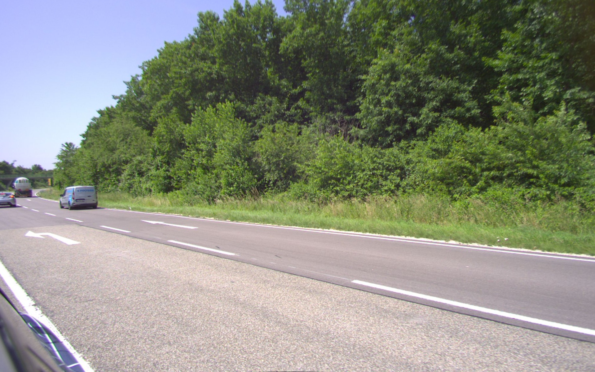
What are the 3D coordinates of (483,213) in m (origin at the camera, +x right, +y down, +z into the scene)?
(5.96, 0.87, 9.66)

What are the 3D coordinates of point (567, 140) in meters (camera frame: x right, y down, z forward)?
(9.57, -1.50, 10.77)

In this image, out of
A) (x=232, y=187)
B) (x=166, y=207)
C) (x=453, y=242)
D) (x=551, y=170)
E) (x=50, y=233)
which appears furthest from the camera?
(x=166, y=207)

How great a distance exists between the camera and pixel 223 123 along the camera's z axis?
2246 cm

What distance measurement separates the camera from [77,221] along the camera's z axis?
15975 mm

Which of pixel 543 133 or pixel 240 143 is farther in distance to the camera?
pixel 240 143

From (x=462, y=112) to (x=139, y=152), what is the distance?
33.0 m

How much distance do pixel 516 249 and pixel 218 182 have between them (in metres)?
17.7

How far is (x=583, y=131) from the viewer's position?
34.9 feet

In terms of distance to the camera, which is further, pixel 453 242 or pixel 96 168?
pixel 96 168

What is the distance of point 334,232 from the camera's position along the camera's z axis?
10.2 m

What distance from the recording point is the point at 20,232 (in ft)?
38.9

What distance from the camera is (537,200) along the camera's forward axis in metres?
10.6

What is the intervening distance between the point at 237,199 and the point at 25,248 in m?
12.4

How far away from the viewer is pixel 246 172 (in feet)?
66.0

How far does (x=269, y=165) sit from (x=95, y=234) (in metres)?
13.1

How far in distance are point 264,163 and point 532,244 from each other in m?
15.0

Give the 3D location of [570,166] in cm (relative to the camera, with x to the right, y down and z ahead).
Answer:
(947, -60, 1055)

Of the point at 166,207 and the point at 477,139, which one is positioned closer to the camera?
the point at 477,139

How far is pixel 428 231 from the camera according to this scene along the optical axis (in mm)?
8955

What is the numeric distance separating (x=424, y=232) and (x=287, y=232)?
163 inches

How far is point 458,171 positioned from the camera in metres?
12.6

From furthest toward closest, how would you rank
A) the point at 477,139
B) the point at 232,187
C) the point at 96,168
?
the point at 96,168 → the point at 232,187 → the point at 477,139
